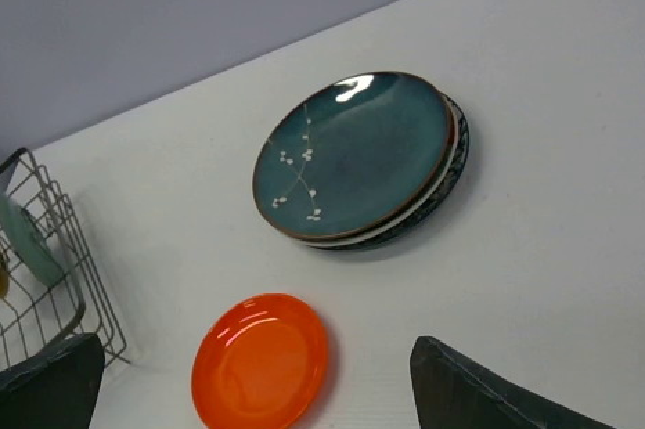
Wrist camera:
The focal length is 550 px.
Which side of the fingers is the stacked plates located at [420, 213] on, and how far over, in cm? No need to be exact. right: 14 cm
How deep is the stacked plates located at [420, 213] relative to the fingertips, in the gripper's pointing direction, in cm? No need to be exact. about 29 cm
